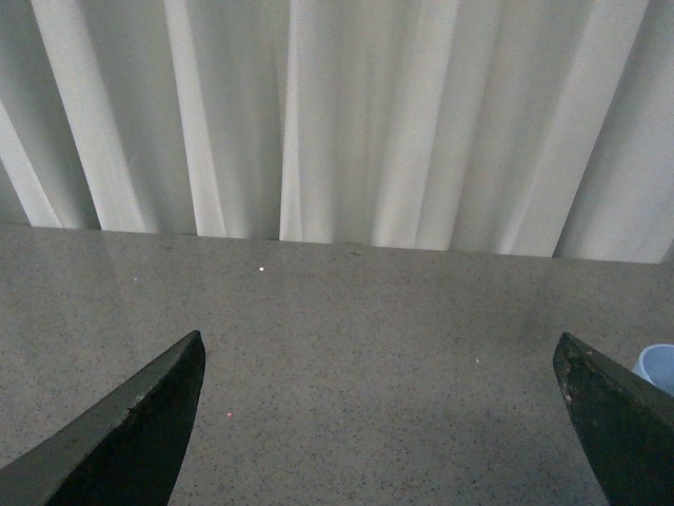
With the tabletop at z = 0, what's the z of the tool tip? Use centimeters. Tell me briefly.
The drop is 26.7 cm.
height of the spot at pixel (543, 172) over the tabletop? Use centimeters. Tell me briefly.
Its height is 14.3 cm.
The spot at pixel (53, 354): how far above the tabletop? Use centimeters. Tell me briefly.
It's 0.0 cm up.
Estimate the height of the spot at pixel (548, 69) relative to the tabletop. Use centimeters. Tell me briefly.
It's 26.9 cm up.
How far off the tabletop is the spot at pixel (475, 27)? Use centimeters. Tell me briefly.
Its height is 31.2 cm.
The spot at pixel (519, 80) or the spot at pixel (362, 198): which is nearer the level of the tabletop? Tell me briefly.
The spot at pixel (362, 198) is lower.
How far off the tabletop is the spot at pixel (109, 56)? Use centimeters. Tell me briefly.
Its height is 26.6 cm.
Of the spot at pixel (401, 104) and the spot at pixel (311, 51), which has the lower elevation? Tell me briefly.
It's the spot at pixel (401, 104).
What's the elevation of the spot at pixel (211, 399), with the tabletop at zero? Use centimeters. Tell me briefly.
It's 0.0 cm up.
